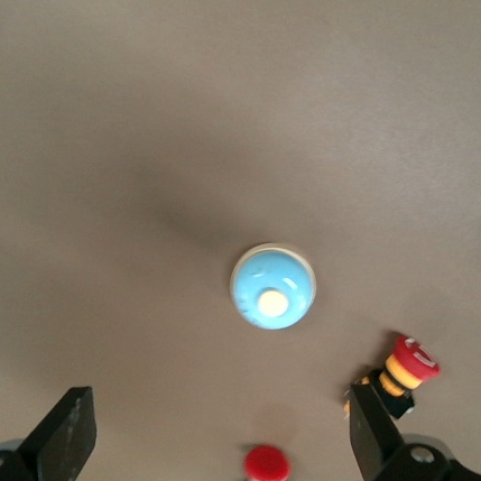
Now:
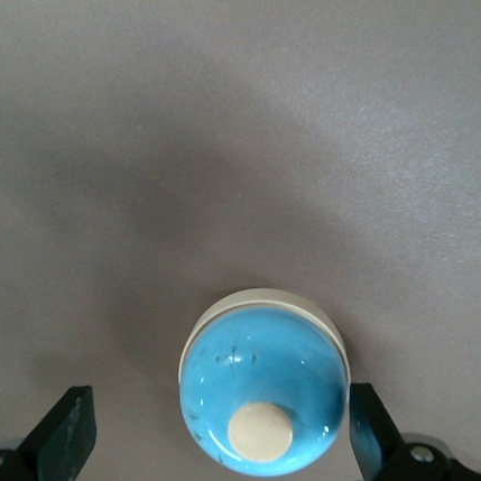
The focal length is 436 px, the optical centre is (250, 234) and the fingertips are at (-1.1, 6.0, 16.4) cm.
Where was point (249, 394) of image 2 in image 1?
[266, 287]
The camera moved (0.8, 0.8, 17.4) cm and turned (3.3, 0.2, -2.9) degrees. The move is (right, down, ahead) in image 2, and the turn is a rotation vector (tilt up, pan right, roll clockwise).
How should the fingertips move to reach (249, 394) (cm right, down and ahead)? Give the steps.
Same point in image 1: (266, 287)
Lens distortion: small
With the camera's turn undone = (266, 287) rotated by (-3.3, -0.2, 2.9) degrees = (261, 313)
Parallax in y = 313 − 394 = -81 px
Pixels from centre = 313 − 234 = 79 px
Depth = (focal length × move down − pixels from centre × move ahead) / parallax = (436 × 0.8 − 79 × 17.4) / (-81) = (348.8 − 1374.6) / (-81) = -1025.8 / (-81) = 12.7 cm
Right of the camera = (x − centre x) × depth / focal length = (249 − 250) × 12.7 / 436 = 0.0 cm
Down from the camera = (y − centre y) × depth / focal length = (394 − 234) × 12.7 / 436 = 4.7 cm
Offset = (right, down, depth) − fingertips = (0.0, 4.7, 12.7) − (-1.1, 6.0, 16.4) = (1.1, -1.3, -3.7) cm
If I closed now, would that point be between the fingertips? maybe
